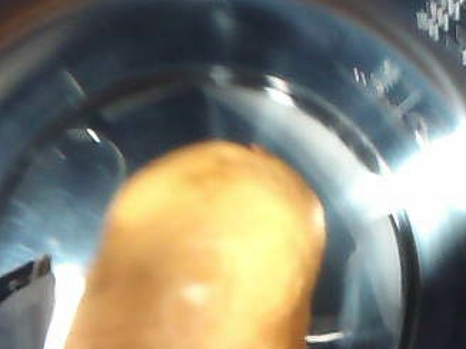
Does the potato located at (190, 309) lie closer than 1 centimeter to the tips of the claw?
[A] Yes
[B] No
B
